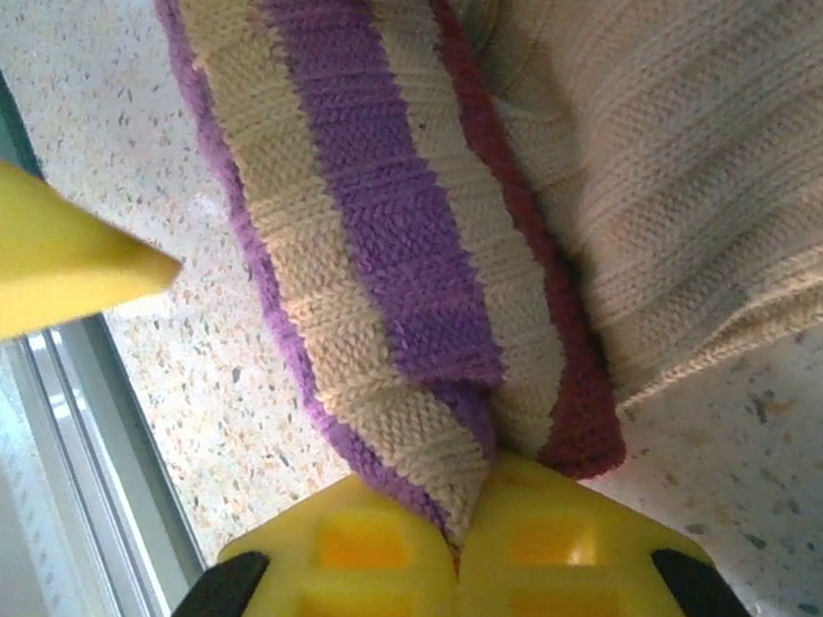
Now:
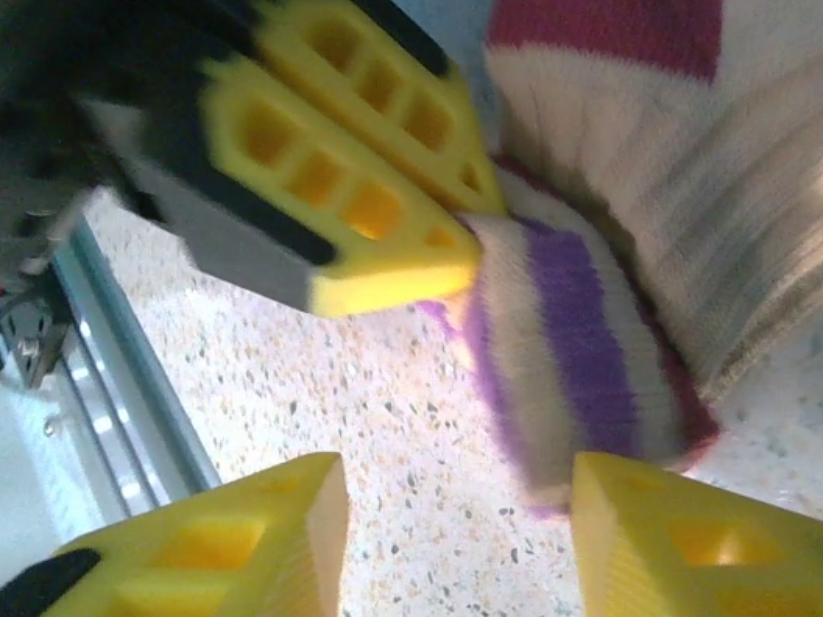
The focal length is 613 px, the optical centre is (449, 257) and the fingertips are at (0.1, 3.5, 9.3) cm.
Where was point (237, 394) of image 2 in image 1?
[175, 349]
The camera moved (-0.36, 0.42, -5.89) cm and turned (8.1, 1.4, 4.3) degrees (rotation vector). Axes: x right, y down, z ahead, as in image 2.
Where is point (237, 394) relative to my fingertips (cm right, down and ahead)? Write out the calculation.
In image 1: (175, 349)
Lens distortion: small
With the camera's turn undone = (175, 349) rotated by (-8.1, -1.4, -4.3) degrees = (158, 464)
Parallax in x = 158 − 237 = -79 px
Pixels from centre = 158 − 449 = -291 px
Depth = (focal length × move right − pixels from centre × move ahead) / parallax = (613 × (-0.36) − (-291) × (-5.89)) / (-79) = (-220.68 − 1713.99) / (-79) = -1934.67 / (-79) = 24.5 cm
Right of the camera = (x − centre x) × depth / focal length = (237 − 449) × 24.5 / 613 = -8.5 cm
Down from the camera = (y − centre y) × depth / focal length = (394 − 257) × 24.5 / 613 = 5.5 cm
Offset = (right, down, depth) − fingertips = (-8.5, 5.5, 24.5) − (0.1, 3.5, 9.3) = (-8.6, 2.0, 15.2) cm
If I closed now, would that point be between the fingertips? no
